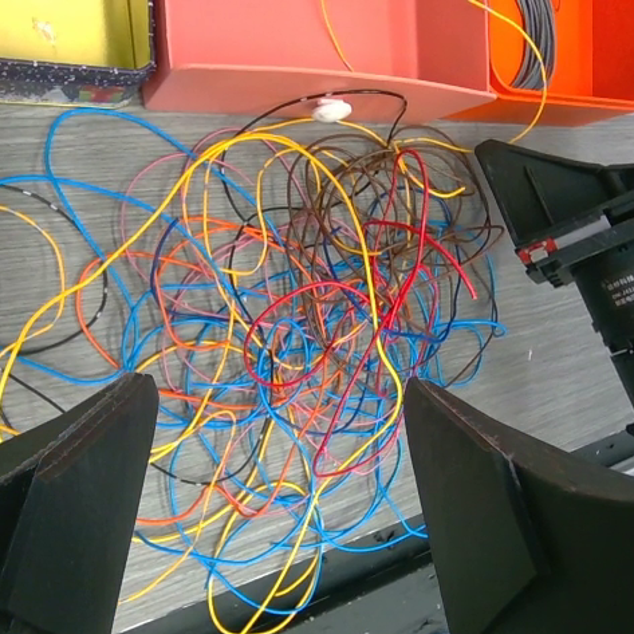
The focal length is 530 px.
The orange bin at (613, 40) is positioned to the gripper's right.
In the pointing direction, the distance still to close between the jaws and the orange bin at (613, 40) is 13.6 inches.
